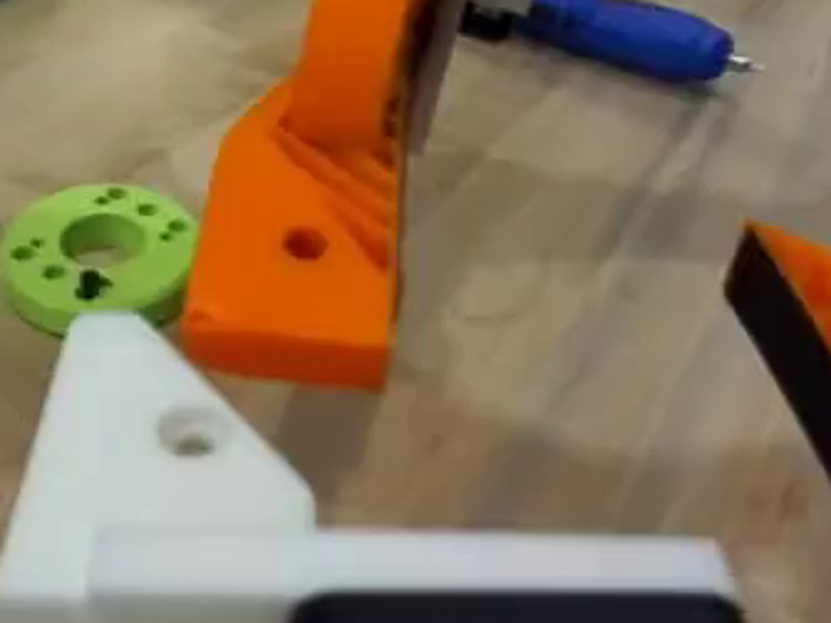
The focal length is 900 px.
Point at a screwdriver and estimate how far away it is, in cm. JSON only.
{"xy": [651, 40], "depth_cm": 59.7}
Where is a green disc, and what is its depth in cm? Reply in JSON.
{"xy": [100, 244], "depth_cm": 42.2}
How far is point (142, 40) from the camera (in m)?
0.594
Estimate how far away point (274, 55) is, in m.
0.596
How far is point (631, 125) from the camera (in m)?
0.571
